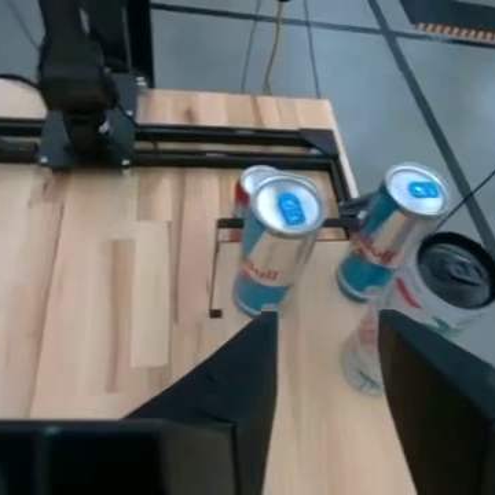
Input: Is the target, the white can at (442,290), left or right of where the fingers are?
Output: right
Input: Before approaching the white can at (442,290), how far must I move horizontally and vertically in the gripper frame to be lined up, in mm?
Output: 76 right and 55 down
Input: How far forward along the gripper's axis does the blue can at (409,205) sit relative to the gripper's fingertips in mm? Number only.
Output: 214
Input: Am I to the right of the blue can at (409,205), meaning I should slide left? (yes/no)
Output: no
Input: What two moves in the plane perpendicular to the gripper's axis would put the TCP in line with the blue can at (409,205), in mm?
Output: 74 right and 26 down
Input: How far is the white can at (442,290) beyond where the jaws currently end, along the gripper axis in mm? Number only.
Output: 134
